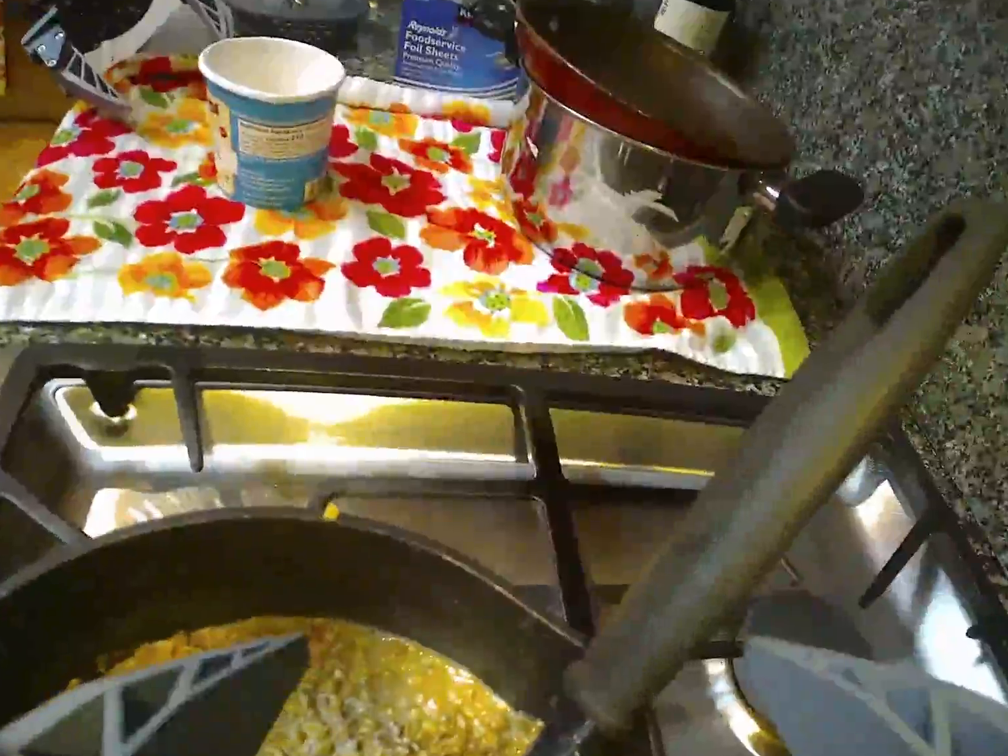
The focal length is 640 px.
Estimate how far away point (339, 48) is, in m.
0.600
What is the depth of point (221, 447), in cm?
27.6
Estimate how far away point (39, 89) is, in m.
1.851
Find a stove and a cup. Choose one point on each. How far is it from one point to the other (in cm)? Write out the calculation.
Stove: at (552, 475), depth ~ 28.9 cm
Cup: at (246, 64), depth ~ 38.3 cm
Gap across the image ~ 32.7 cm
Depth gap = 38.3 - 28.9 = 9.4 cm
Distance = sqrt(gap across the image**2 + depth gap**2) = sqrt(32.7**2 + 9.4**2) = 34.0 cm
